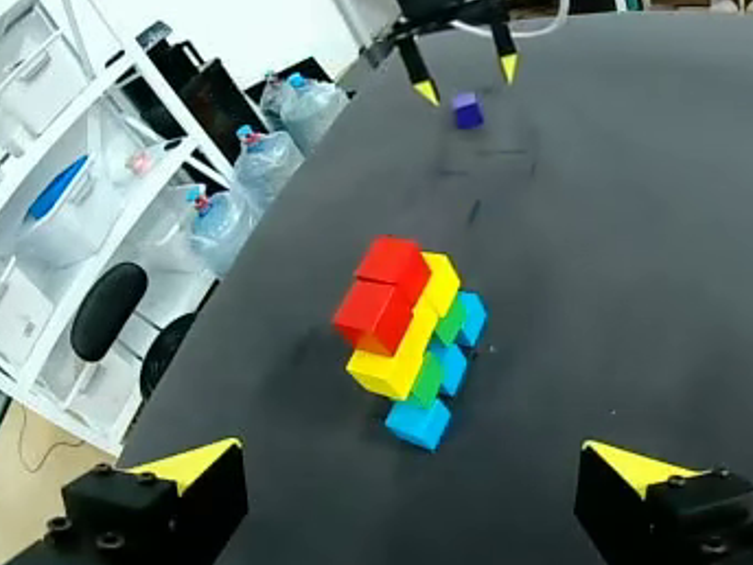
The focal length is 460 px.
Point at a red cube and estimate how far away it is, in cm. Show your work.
Pixel: (375, 312)
Endpoints: (357, 350), (389, 285)
Apparent span = sqrt((389 - 357)**2 + (350 - 285)**2) = 72 px
Real span ~ 4.2 cm
Depth = focal length * real span / apparent span = 460 * 4.2 / 72 = 26.8 cm
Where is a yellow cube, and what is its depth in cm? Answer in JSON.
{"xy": [390, 377], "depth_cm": 26.0}
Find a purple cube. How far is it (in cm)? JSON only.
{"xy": [467, 106], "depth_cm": 51.1}
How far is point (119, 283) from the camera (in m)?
1.085
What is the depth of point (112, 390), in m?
1.380
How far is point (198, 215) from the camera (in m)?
1.501
